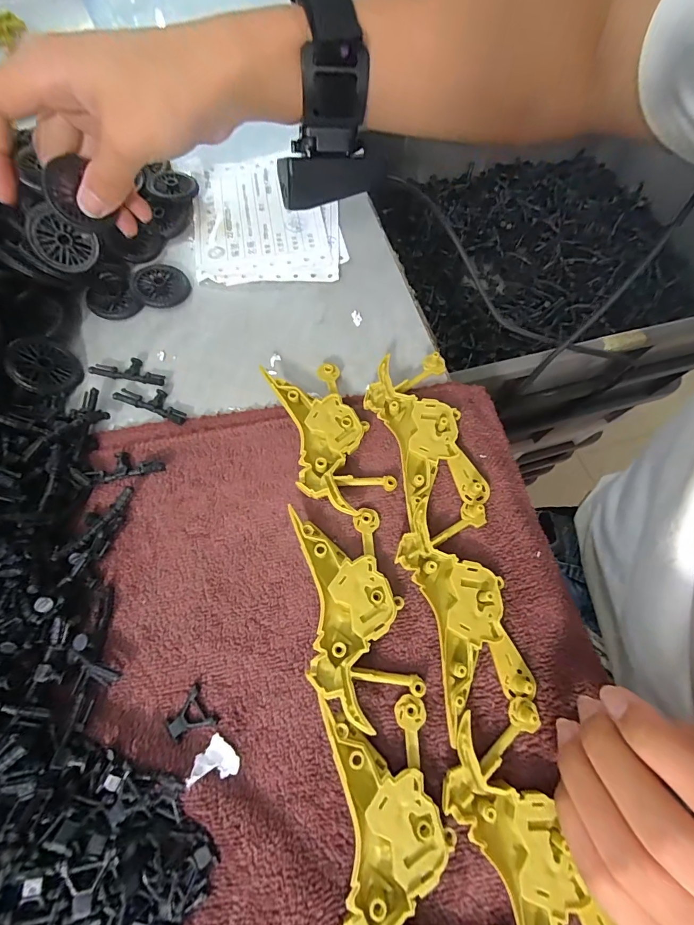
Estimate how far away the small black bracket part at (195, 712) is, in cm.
18.1
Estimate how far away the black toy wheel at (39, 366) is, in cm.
24.5
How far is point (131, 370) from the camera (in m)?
0.25
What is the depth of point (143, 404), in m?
0.24
